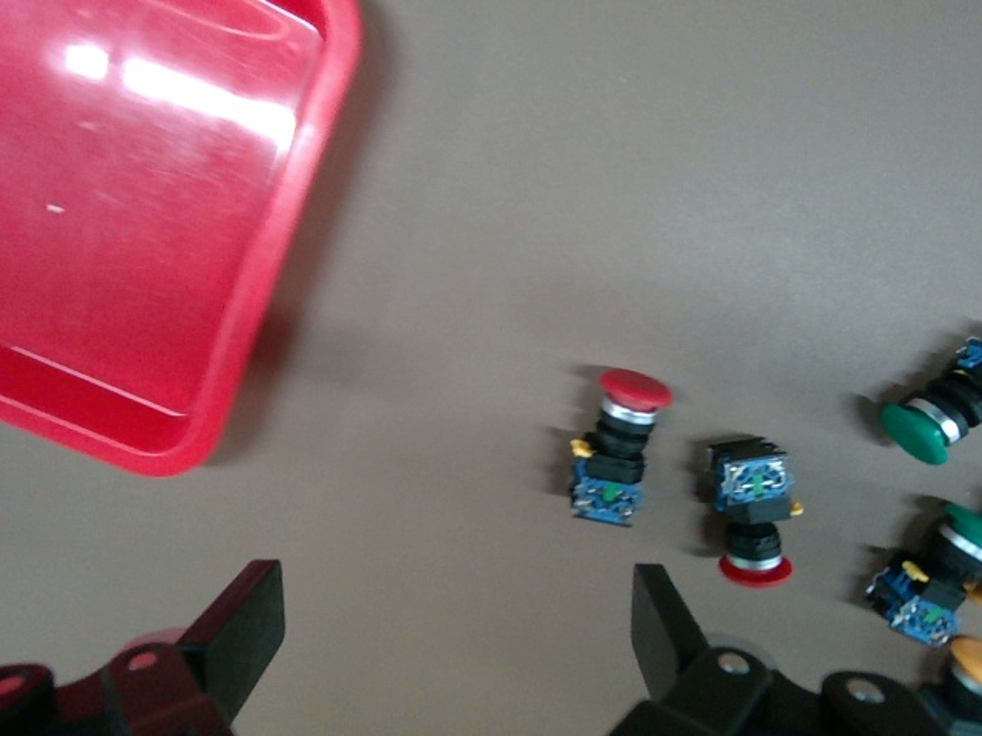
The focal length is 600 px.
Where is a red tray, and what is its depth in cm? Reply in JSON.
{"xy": [164, 123], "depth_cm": 28.8}
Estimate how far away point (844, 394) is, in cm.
32.9
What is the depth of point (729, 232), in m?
0.305
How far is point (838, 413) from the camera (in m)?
0.332
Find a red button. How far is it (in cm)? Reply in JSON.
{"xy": [632, 390], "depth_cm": 30.2}
